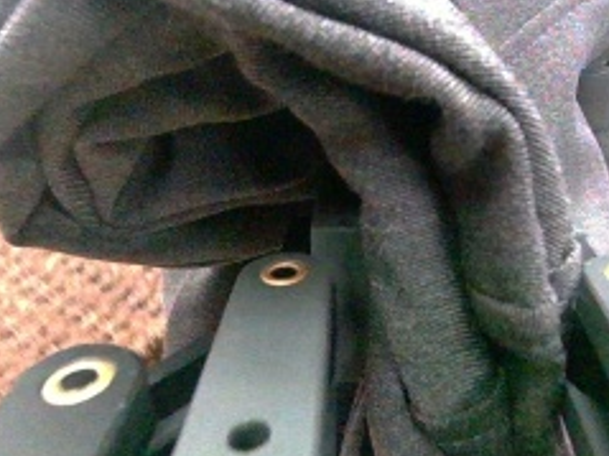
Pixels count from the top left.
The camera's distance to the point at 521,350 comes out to 0.07 meters.
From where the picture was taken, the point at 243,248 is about 0.11 meters away.
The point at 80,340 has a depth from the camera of 0.33 meters.
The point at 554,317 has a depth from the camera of 0.07 meters.
